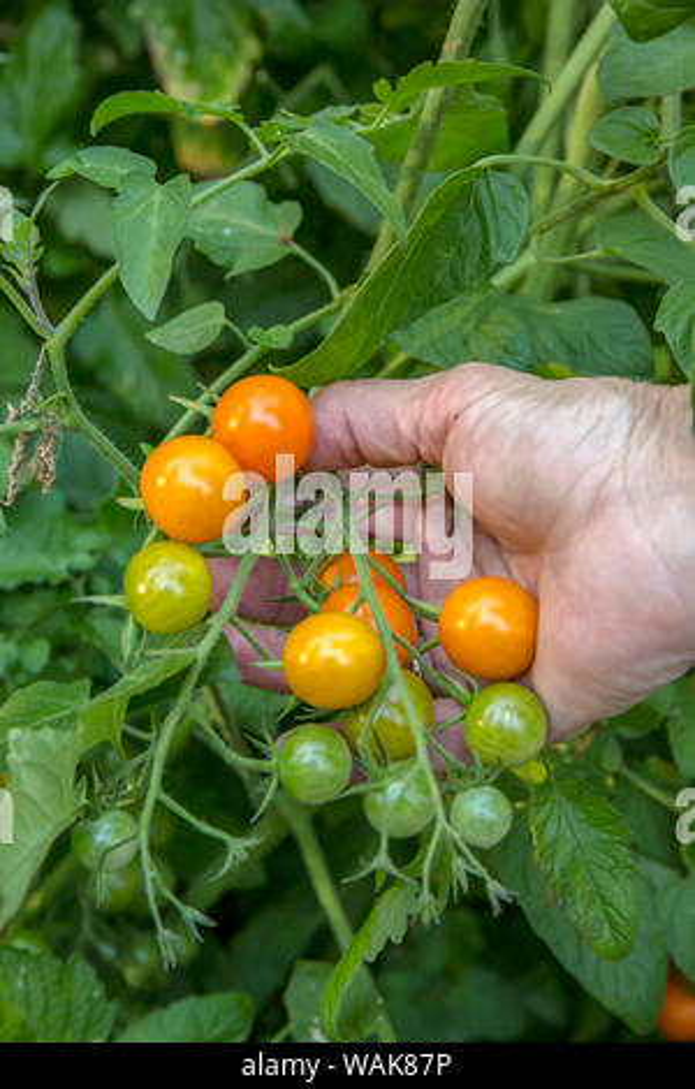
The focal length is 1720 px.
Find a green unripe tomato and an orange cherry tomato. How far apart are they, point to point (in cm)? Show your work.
Green unripe tomato: pixel (167, 587), depth: about 44.5 cm
Orange cherry tomato: pixel (191, 487), depth: about 45.1 cm
Difference in the image plane: about 2.7 cm
Depth difference = 45.1 - 44.5 = 0.6 cm
Total distance = sqrt(difference in the image plane^2 + depth difference^2) = sqrt(2.7^2 + 0.6^2) = 2.8 cm
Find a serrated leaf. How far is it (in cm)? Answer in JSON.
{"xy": [533, 334], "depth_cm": 53.7}
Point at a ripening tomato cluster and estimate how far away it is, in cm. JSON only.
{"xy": [344, 631], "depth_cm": 44.1}
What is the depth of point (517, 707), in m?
0.46
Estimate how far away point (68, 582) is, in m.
0.57
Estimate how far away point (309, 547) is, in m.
0.47
